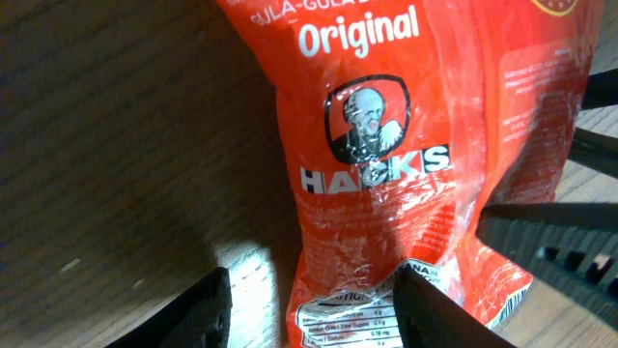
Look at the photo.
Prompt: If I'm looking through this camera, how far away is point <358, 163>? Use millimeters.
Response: It's roughly 70 millimeters from the lens.

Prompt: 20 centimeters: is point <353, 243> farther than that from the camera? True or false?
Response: False.

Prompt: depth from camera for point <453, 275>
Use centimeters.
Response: Approximately 9.7 centimeters.

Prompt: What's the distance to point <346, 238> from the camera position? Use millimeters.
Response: Estimated at 79 millimeters.

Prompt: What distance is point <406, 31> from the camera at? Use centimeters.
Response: The depth is 6.3 centimeters.

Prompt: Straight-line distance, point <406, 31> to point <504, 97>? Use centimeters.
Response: ~3.6 centimeters

